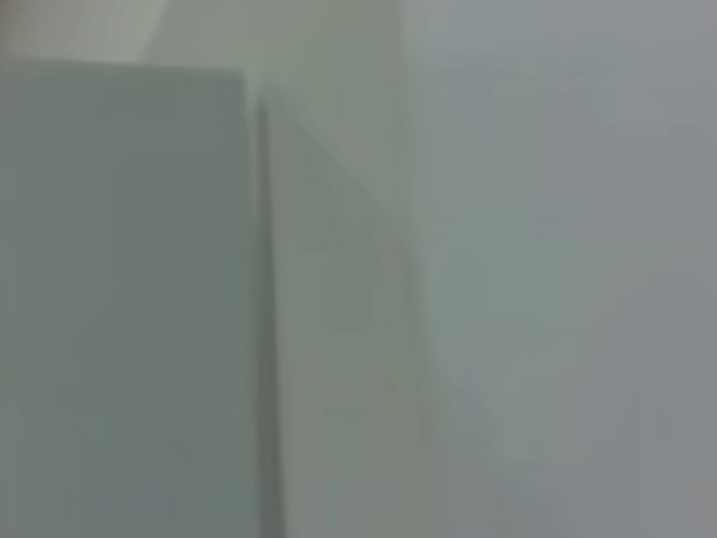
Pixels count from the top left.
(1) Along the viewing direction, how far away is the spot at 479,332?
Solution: about 0.973 meters
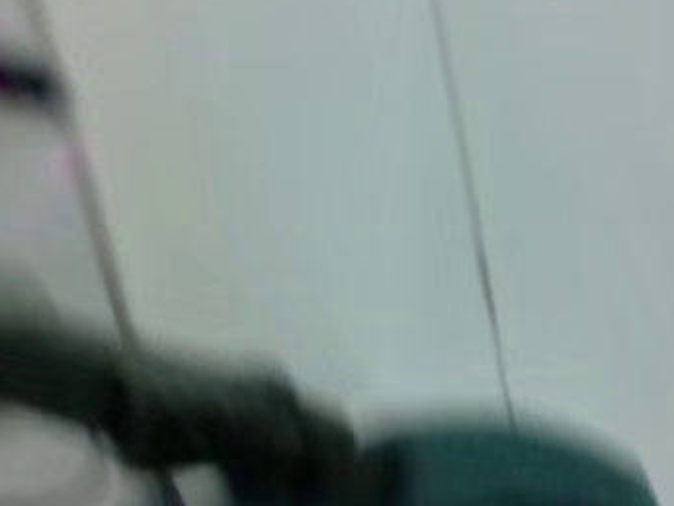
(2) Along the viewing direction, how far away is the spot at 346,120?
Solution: about 0.786 meters
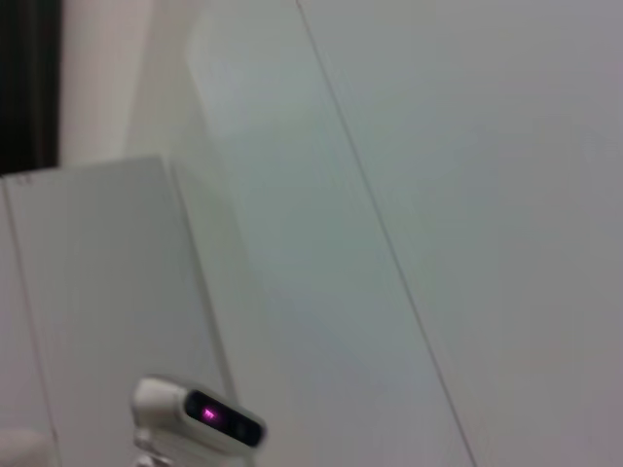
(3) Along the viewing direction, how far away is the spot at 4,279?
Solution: about 1.279 meters
